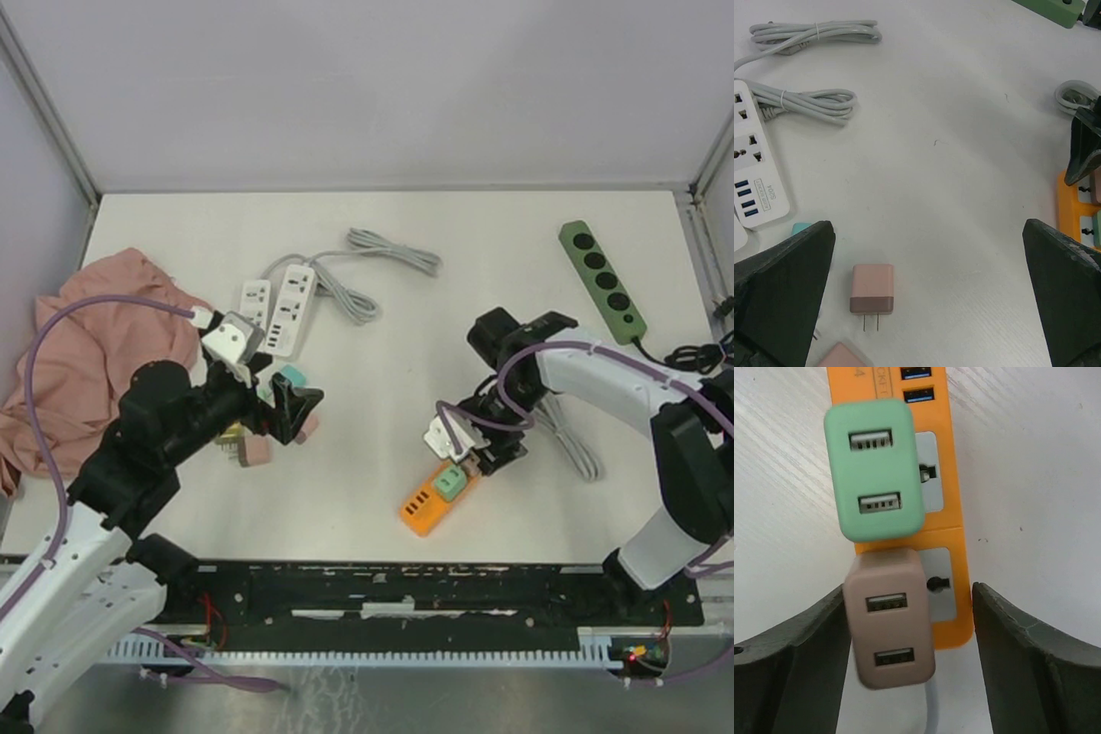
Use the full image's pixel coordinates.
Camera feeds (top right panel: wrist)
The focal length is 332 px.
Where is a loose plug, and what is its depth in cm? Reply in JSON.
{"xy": [872, 287], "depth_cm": 31.5}
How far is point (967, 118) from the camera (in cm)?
45.5
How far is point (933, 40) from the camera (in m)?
0.52
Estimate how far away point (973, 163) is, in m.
0.42
